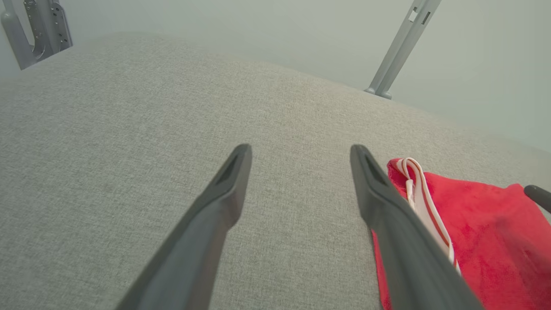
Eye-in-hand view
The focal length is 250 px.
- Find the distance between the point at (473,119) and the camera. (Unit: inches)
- 32.4 inches.
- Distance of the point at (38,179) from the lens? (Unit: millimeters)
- I'd say 200 millimeters.
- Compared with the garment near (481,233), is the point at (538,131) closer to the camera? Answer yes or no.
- No.
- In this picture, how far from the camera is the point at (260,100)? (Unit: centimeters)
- 33.4 centimeters from the camera.
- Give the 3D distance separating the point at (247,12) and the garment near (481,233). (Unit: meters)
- ~0.675 meters
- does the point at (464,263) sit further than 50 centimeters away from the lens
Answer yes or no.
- No.
